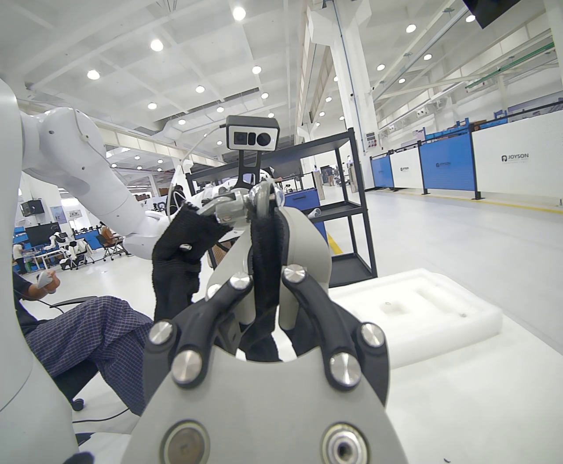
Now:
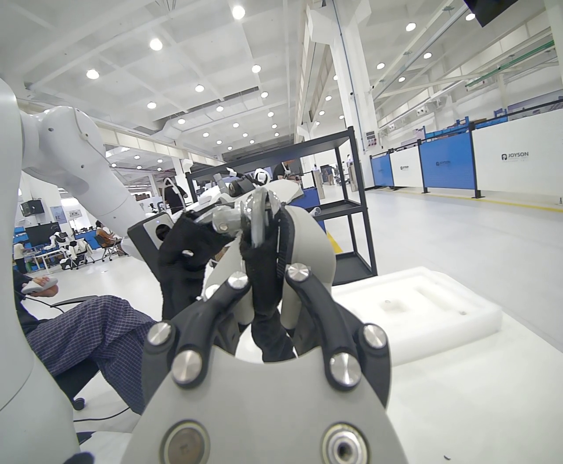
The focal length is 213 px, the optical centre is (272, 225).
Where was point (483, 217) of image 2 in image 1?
[483, 219]
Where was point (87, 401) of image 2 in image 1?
[86, 402]
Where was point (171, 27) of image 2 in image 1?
[172, 28]
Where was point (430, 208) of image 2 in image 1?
[430, 210]
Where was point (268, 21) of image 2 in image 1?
[269, 23]
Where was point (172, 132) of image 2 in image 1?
[172, 132]
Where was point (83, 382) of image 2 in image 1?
[82, 383]
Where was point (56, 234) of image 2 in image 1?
[56, 235]
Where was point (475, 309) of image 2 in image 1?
[475, 312]
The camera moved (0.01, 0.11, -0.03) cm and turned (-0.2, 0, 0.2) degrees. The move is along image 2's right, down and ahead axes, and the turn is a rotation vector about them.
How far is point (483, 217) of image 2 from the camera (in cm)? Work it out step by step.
Match in image 1: (483, 219)
Lens distortion: too large to triangulate
Depth by eye ≈ 231.2 cm
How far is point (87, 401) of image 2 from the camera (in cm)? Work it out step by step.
Match in image 1: (86, 402)
Lens distortion: too large to triangulate
Depth by eye ≈ 109.5 cm
